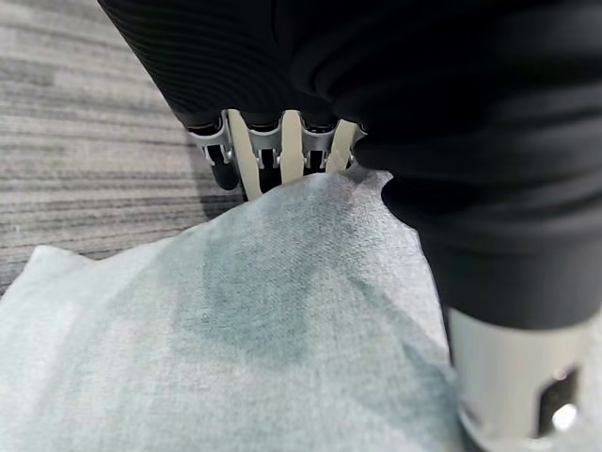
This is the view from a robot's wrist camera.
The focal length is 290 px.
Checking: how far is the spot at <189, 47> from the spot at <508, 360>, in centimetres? About 10.5 cm, straight-line.
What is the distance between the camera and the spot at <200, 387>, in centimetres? Maybe 10.2 cm.
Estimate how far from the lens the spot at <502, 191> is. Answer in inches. Roughly 2.0 in.
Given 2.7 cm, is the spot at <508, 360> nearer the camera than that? no
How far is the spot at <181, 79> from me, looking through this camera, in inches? I'd say 3.5 in.
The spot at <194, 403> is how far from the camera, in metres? Looks like 0.099 m.
